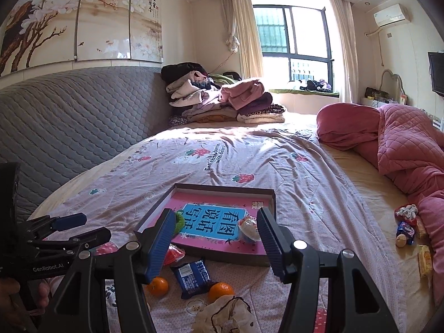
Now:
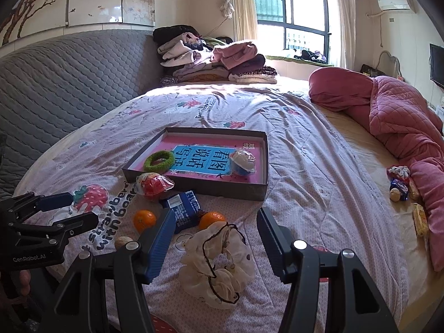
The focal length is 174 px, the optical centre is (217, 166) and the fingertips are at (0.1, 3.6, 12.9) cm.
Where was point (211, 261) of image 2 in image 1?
[218, 327]
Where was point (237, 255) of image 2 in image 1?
[242, 322]
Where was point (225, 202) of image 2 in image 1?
[233, 270]
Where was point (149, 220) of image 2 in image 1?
[162, 286]
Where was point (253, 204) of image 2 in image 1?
[259, 271]
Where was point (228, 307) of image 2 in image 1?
out of view
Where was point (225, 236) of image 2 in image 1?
[231, 307]
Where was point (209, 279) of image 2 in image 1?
out of view
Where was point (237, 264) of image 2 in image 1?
[242, 330]
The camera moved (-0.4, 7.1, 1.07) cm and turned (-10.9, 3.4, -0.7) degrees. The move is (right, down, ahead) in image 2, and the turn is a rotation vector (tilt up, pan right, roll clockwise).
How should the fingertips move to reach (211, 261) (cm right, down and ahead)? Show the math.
Same point in image 1: (218, 327)
Lens distortion: too large to triangulate
Depth by eye ≈ 18.0 cm
Right of the camera ≈ -0.7 cm
Down from the camera ≈ 11.0 cm
Offset = (right, down, depth) − fingertips = (-0.7, 11.0, 18.0) − (0.1, 3.6, 12.9) = (-0.8, 7.4, 5.1) cm
Between the fingers? no
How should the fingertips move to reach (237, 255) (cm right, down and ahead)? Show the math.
Same point in image 1: (242, 322)
Lens distortion: too large to triangulate
Depth by eye ≈ 19.1 cm
Right of the camera ≈ 2.4 cm
Down from the camera ≈ 10.8 cm
Offset = (right, down, depth) − fingertips = (2.4, 10.8, 19.1) − (0.1, 3.6, 12.9) = (2.3, 7.2, 6.2) cm
Between the fingers? no
